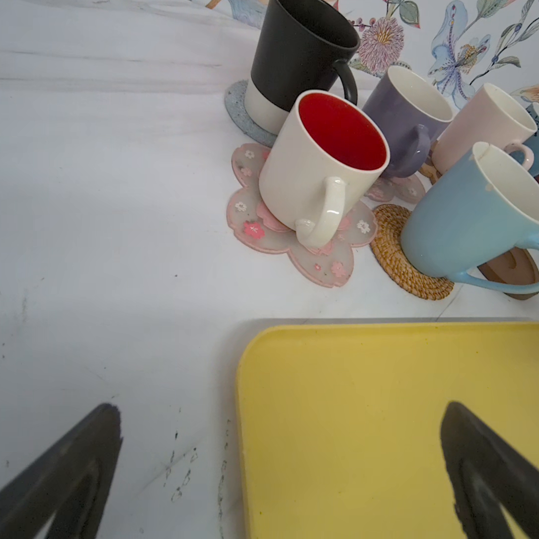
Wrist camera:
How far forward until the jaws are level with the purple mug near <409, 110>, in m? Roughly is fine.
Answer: Looks like 0.29 meters.
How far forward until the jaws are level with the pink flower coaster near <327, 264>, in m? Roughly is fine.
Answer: Looks like 0.18 meters.
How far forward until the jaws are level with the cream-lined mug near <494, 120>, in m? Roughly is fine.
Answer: Looks like 0.34 meters.
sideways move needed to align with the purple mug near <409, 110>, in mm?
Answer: From here, 132 millimeters right.
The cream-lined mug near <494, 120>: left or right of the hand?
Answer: Right.
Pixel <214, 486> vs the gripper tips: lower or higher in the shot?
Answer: In the shot, pixel <214, 486> appears lower than the gripper tips.
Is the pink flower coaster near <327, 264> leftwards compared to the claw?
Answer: No
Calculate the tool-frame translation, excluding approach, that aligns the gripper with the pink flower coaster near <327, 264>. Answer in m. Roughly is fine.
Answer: Move 0.04 meters right and 0.06 meters down.
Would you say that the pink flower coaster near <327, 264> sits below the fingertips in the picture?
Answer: No.
